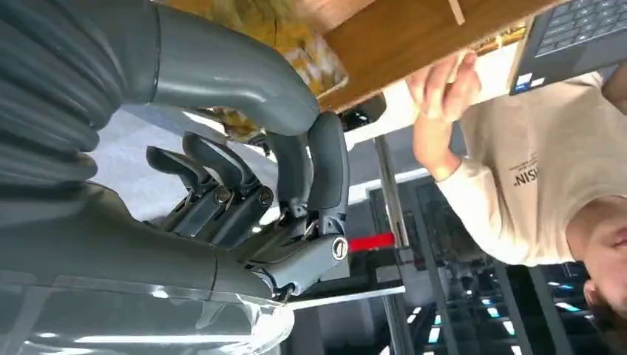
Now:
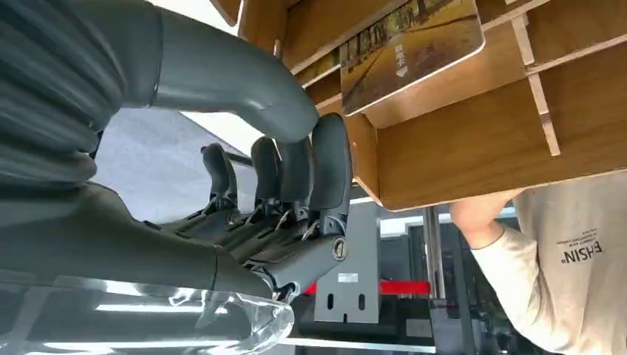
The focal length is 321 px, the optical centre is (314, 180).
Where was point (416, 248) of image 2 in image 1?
[378, 210]
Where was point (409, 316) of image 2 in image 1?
[377, 265]
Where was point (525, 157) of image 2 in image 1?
[438, 34]
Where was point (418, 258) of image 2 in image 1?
[381, 219]
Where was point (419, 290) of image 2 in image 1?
[384, 243]
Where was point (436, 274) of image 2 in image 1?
[398, 224]
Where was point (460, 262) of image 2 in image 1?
[420, 217]
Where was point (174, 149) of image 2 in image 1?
[117, 146]
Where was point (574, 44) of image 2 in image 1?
out of view
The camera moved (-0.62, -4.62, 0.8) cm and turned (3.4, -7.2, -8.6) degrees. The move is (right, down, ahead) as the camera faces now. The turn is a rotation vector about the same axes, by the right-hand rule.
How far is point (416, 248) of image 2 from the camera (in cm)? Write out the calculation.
Same point in image 1: (378, 210)
Lens distortion: small
Corrected for the turn = (378, 210) rotated by (-3.4, 7.2, 8.6) degrees = (415, 243)
Parallax in y = 243 - 248 = -5 px, too small to triangulate
Depth by eye: about 339.0 cm
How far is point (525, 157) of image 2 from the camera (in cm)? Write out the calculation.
Same point in image 1: (438, 34)
Lens distortion: small
Corrected for the turn = (438, 34) rotated by (-3.4, 7.2, 8.6) degrees = (504, 72)
Parallax in y = 72 - 157 = -85 px
Pixels from centre = 72 - 180 = -108 px
Depth = (focal length * move down - pixels from centre * move ahead) / parallax = (321 * (-4.62) - (-108) * 0.8) / (-85) = (-1483.02 - (-86.4)) / (-85) = -1396.62 / (-85) = 16.4 cm
